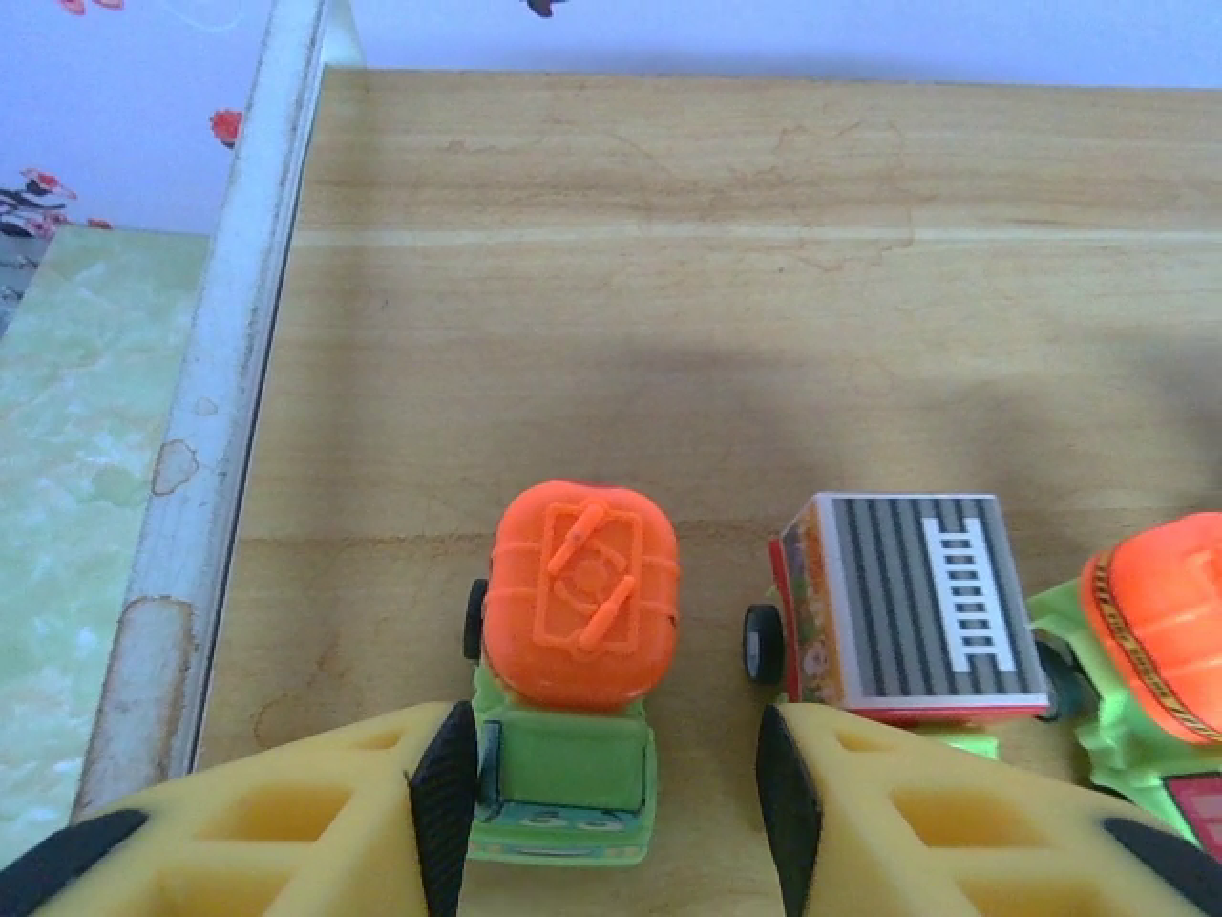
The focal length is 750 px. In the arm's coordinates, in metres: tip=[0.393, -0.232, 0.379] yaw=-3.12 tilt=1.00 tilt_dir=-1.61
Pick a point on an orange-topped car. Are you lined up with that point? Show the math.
Orange-topped car: pixel (569, 635)
Spot straight below the gripper: (619, 693)
Error right in the picture ≈ -0.007 m
Error up in the picture ≈ 0.006 m
Picture right, in the arm's axes = (cos(yaw), sin(yaw)) = (cos(-3.12), sin(-3.12)) = (-1.000, -0.022)
Picture up, in the arm's axes = (-sin(yaw), cos(yaw)) = (0.022, -1.000)
Move = error right × picture right + error up × picture up = -0.007 × (-1.000, -0.022) + 0.006 × (0.022, -1.000) = (0.007, -0.006) m
New position = tip + move = (0.393, -0.232) + (0.007, -0.006) = (0.400, -0.238) m
Distance to move = √(0.007² + (-0.006)²) = 0.009 m
Lined up (within 0.02 m)? 0.009 < 0.02, so yes
